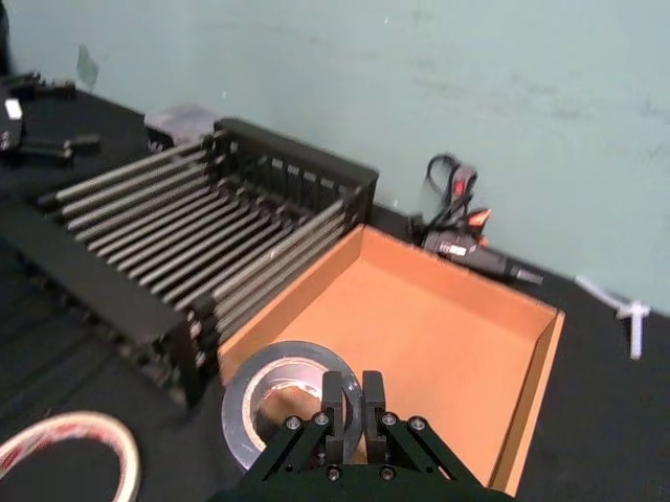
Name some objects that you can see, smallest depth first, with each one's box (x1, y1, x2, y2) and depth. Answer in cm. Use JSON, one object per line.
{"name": "red and white tape roll", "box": [0, 412, 140, 502], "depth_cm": 26.5}
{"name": "orange cardboard box", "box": [219, 226, 563, 495], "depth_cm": 35.5}
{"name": "white plastic part", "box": [575, 275, 650, 360], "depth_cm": 38.3}
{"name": "black roller conveyor", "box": [0, 119, 378, 404], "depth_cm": 40.1}
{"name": "black power tool", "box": [409, 154, 542, 284], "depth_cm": 43.1}

